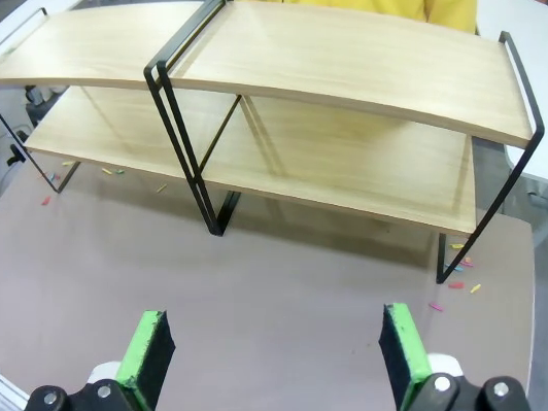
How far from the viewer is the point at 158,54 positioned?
0.380 metres

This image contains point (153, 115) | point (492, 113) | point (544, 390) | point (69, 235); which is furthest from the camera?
point (544, 390)

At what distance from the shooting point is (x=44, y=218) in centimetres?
71.1

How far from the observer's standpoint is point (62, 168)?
0.789m

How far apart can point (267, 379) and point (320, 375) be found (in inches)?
3.16

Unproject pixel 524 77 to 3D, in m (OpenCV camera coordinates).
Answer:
(0.281, -0.144, 0.334)

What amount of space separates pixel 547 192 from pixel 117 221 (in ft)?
6.298

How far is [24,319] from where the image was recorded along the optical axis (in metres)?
0.584

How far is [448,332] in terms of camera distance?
0.531 m

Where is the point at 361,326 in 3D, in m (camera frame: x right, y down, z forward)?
(0.136, 0.188, 0.552)

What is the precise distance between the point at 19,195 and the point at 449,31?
0.935m

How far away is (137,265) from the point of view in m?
0.639

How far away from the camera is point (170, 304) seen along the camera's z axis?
1.947ft

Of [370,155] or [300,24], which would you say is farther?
[370,155]

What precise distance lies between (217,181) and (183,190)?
8.80 inches

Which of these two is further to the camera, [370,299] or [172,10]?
[370,299]

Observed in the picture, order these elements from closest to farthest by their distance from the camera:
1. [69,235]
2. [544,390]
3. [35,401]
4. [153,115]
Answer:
[35,401] < [153,115] < [69,235] < [544,390]

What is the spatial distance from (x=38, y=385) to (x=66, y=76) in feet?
1.702

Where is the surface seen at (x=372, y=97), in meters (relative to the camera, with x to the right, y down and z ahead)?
(0.095, -0.104, 0.340)

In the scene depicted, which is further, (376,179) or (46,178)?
(46,178)

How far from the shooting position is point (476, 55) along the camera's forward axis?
15.01 inches

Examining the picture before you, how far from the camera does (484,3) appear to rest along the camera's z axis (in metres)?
1.134

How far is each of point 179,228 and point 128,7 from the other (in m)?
0.403
